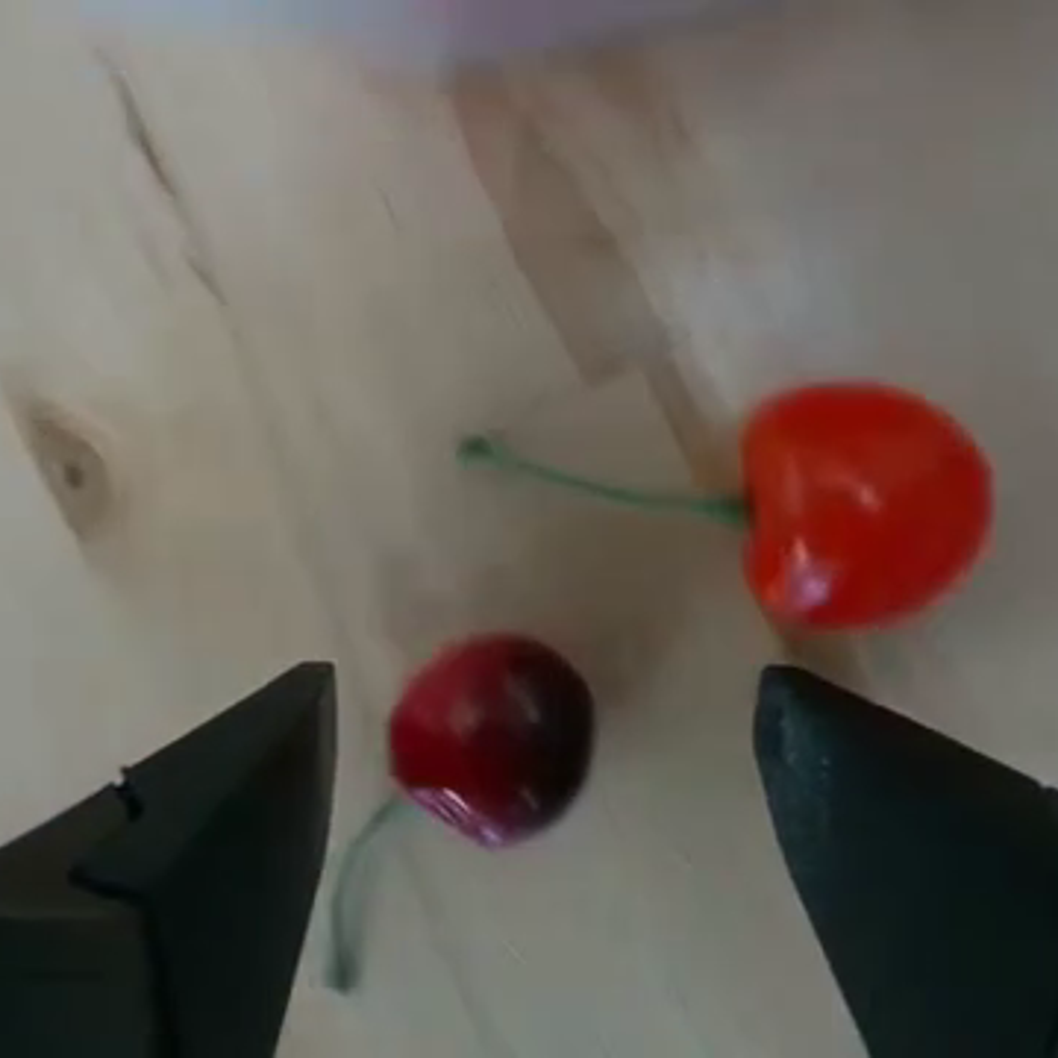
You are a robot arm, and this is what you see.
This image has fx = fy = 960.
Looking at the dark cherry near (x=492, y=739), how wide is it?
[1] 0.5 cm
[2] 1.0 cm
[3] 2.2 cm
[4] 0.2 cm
[3] 2.2 cm
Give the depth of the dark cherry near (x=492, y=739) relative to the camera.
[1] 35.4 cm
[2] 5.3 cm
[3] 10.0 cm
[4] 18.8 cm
[3] 10.0 cm
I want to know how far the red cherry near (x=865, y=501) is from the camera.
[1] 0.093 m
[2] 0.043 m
[1] 0.093 m
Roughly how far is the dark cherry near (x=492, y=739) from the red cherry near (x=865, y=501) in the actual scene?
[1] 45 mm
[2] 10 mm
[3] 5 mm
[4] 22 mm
[1] 45 mm
